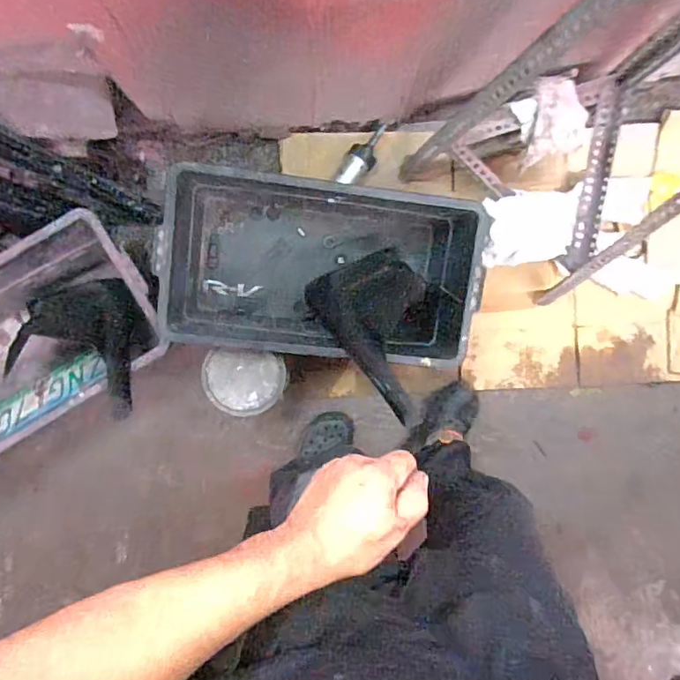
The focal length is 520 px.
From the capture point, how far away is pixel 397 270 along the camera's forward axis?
1.164 meters

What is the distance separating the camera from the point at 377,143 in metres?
1.190

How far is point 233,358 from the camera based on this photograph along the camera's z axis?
1.067 meters

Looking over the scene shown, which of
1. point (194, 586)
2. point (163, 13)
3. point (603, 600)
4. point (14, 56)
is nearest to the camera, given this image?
point (194, 586)

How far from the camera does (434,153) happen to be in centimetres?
107.5

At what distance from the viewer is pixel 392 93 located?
1.168 m

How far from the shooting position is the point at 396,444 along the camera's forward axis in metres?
1.192

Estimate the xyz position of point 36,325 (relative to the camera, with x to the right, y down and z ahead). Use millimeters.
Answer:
(-702, -34, 1194)

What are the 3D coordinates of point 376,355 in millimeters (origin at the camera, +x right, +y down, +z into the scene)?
(82, 36, 1181)

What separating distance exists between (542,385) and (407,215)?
53.1cm

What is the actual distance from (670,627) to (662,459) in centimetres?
39.7

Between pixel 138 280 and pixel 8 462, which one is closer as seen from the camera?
pixel 138 280

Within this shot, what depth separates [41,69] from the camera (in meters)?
0.916

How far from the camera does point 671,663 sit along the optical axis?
4.094 ft

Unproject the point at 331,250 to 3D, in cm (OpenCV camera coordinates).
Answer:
(-2.0, -20.3, 117.3)

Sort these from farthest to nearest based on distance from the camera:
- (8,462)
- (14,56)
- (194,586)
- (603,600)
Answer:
(603,600) → (8,462) → (14,56) → (194,586)

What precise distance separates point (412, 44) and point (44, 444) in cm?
119.3

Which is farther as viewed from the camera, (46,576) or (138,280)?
(46,576)

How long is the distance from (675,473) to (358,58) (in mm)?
1274

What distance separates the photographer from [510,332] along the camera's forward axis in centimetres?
125.8

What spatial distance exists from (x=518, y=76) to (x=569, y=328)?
26.15 inches

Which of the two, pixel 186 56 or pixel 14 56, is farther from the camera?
pixel 186 56

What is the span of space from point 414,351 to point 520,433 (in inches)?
14.63
